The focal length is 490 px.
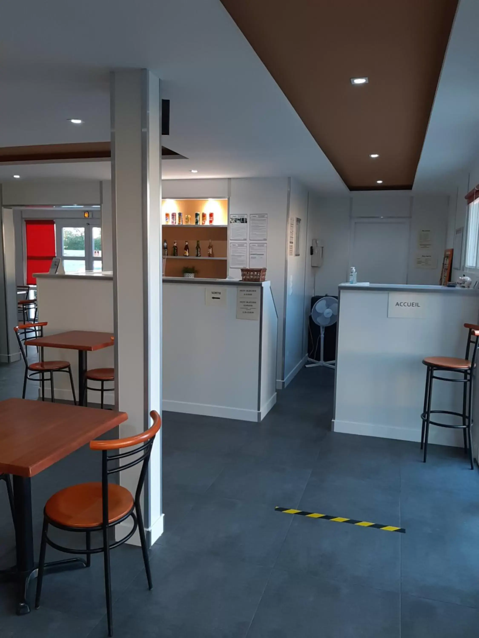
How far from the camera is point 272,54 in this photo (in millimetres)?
2584

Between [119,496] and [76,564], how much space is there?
0.55m

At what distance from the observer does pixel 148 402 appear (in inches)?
102

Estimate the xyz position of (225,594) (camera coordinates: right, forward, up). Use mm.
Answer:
(-65, 2291, -1281)

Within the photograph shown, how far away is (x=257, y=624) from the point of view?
2100 mm

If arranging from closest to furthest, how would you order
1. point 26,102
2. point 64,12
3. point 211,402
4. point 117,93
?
point 64,12 < point 117,93 < point 26,102 < point 211,402

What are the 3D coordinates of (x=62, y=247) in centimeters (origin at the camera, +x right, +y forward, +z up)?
(-389, 1082, 157)

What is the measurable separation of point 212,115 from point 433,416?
3.02 metres

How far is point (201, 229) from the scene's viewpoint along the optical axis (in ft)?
22.0

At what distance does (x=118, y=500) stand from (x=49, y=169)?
15.6 ft

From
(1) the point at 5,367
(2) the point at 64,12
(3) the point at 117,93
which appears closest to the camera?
(2) the point at 64,12

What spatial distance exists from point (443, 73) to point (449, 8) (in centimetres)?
50

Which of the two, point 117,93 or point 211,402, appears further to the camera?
point 211,402

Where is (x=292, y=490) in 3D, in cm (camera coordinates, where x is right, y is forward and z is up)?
(36, 333, -116)

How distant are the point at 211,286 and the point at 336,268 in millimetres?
3666

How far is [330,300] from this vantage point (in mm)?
6871

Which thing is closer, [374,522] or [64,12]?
[64,12]

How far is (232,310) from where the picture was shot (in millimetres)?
4613

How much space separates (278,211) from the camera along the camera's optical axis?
575 cm

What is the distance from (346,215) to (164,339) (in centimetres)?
416

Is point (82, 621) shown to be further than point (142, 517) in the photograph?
No

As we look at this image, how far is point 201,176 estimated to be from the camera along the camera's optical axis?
19.6ft

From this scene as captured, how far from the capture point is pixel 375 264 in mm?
7699
